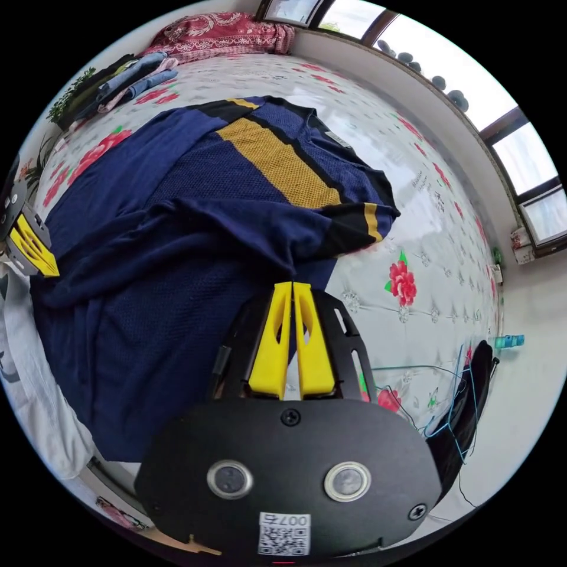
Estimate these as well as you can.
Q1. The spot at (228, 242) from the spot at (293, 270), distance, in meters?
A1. I get 0.072 meters.

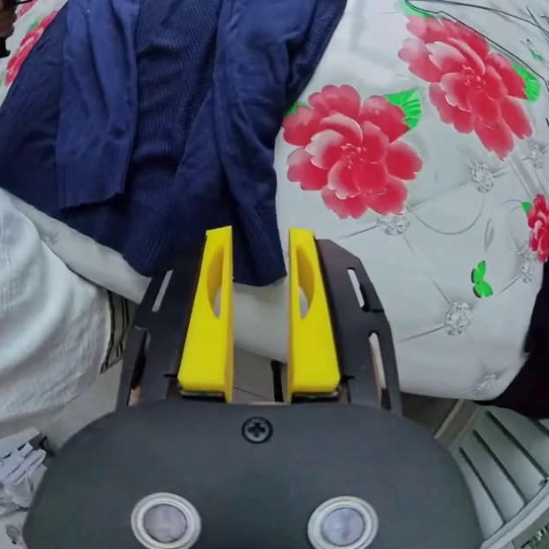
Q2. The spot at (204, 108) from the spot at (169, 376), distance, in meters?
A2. I get 0.202 meters.

